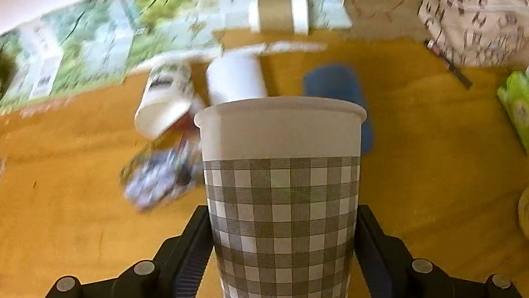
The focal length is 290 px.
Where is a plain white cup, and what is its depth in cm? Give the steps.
Position in the image: (236, 81)
Edge pixels: (206, 80), (262, 72)
Apparent size = sqrt((262 - 206)^2 + (80 - 72)^2) = 57 px
Actual size ≈ 6.5 cm
Depth = focal length * actual size / apparent size = 290 * 6.5 / 57 = 33.1 cm
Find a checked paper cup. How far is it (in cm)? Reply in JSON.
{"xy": [281, 213], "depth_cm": 8.5}
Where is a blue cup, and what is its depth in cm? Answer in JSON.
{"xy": [338, 88], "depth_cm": 30.2}
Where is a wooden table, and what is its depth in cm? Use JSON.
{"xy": [49, 223], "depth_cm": 26.6}
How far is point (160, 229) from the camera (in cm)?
28.0
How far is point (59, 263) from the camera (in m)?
0.24
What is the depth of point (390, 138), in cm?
34.5
